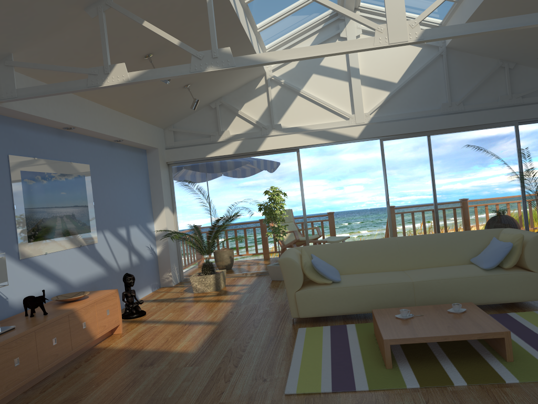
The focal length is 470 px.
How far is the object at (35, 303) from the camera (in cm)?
384.1
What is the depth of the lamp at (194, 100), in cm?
641.2
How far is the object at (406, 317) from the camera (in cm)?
354.9
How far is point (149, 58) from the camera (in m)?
4.965
